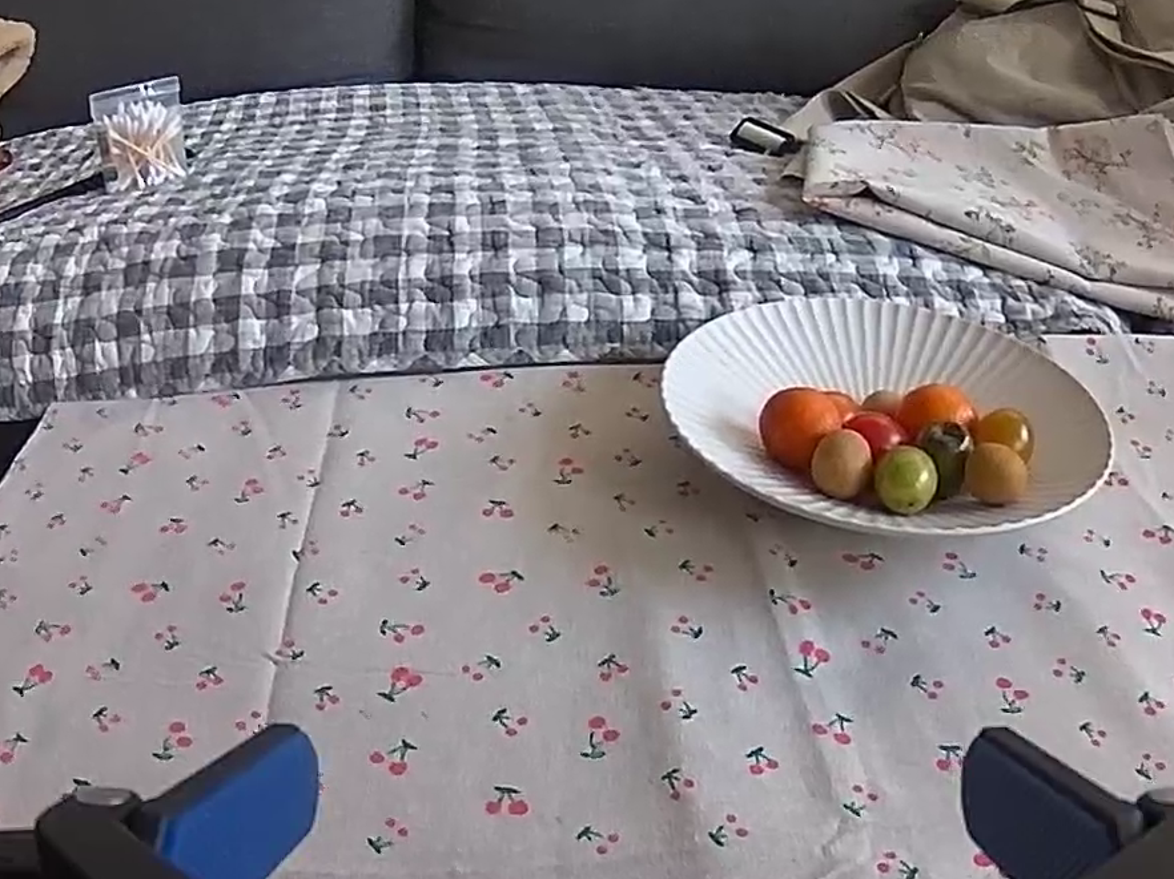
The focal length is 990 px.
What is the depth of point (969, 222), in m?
0.599
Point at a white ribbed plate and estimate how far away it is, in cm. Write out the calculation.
Position in the image: (736, 361)
Edge pixels: (661, 382), (1110, 454)
Apparent size = sqrt((1110 - 661)**2 + (454 - 382)**2) = 455 px
Actual size ~ 21.5 cm
Depth = focal length * actual size / apparent size = 990 * 21.5 / 455 = 46.8 cm
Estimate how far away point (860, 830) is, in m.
0.306
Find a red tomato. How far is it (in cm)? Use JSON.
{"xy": [885, 432], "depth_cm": 43.9}
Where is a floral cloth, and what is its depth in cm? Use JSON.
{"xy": [1092, 210], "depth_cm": 66.1}
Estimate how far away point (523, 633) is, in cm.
38.6
